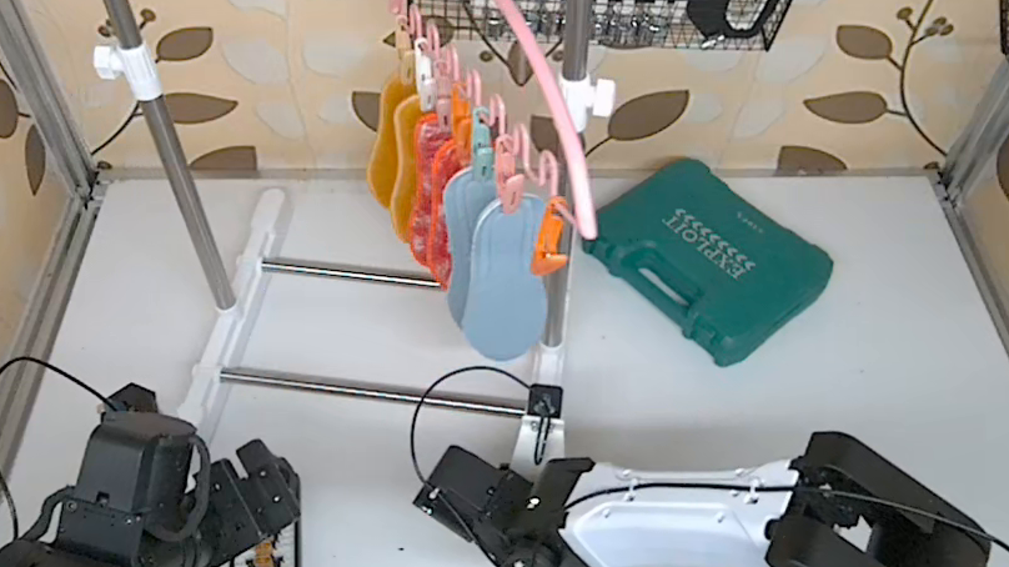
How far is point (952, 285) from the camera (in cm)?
111.9
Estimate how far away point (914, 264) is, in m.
1.14
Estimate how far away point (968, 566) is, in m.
0.51
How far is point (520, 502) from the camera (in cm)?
72.7
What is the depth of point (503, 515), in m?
0.72
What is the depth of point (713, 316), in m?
1.03
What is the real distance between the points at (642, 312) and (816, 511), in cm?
55.0
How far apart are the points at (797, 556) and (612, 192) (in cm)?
74.1
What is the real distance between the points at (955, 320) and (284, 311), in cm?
79.2
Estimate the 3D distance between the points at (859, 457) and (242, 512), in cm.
40.9
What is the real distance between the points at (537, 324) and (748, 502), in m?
0.37
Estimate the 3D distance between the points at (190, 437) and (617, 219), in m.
0.68
